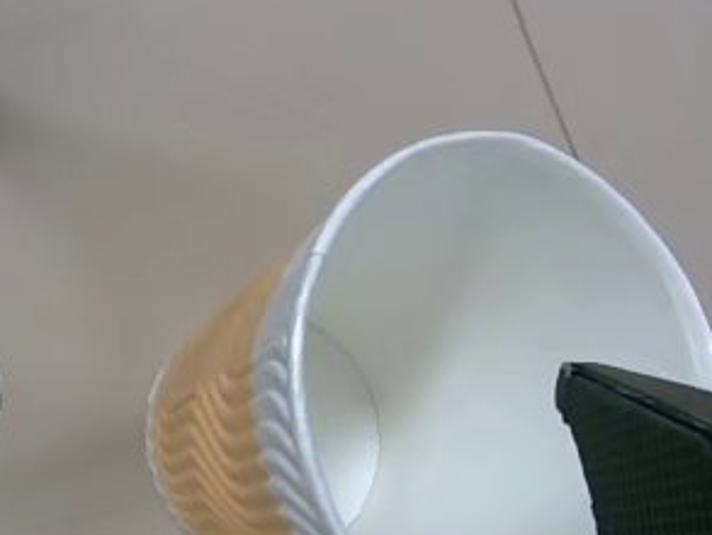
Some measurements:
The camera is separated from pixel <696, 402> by 0.091 m.
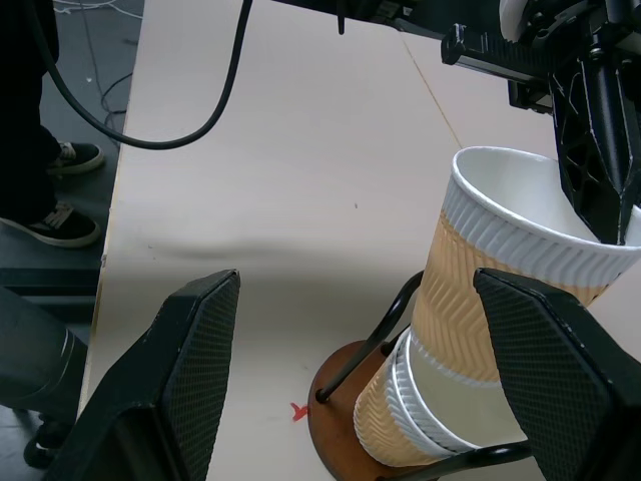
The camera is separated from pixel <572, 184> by 0.141 m.
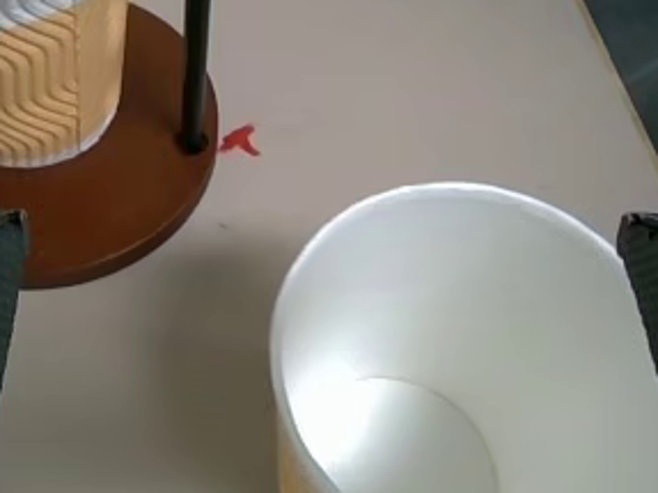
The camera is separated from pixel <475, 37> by 0.310 m.
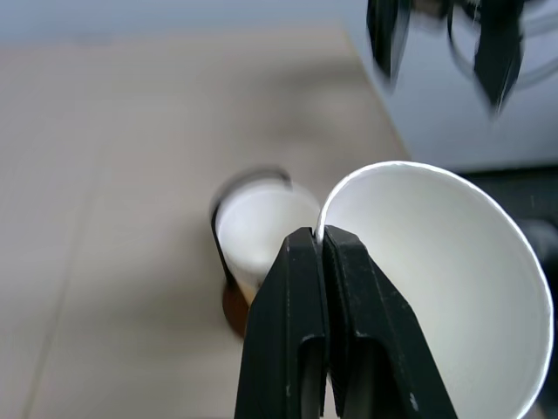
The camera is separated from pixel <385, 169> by 0.117 m.
